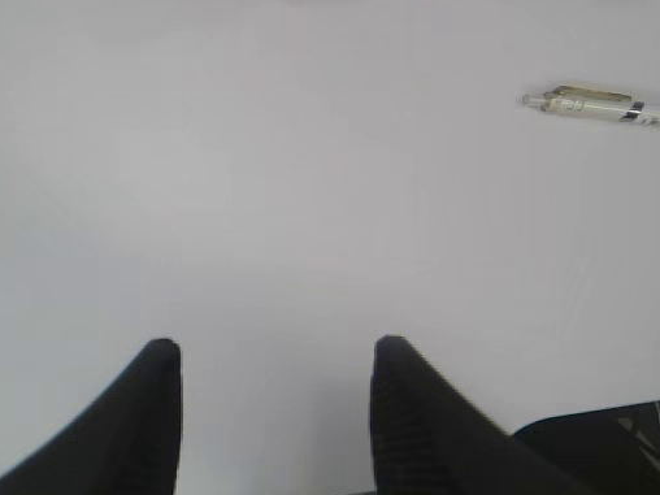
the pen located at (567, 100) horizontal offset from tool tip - 16.0 cm right.
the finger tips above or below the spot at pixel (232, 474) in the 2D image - Above.
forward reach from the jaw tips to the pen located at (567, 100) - 24.9 cm.
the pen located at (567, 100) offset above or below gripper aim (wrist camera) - 0.5 cm up.
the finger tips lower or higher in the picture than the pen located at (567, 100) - Lower.
